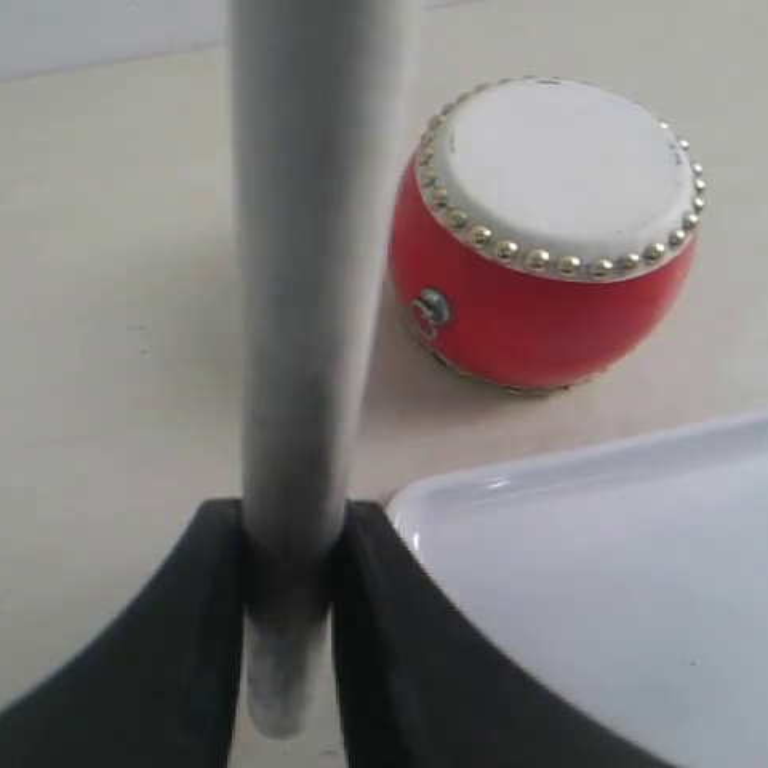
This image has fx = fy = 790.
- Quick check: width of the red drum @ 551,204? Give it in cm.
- Looks like 13.5 centimeters.
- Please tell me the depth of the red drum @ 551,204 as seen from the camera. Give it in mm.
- Estimated at 338 millimeters.
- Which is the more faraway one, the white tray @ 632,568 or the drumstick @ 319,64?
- Probably the white tray.
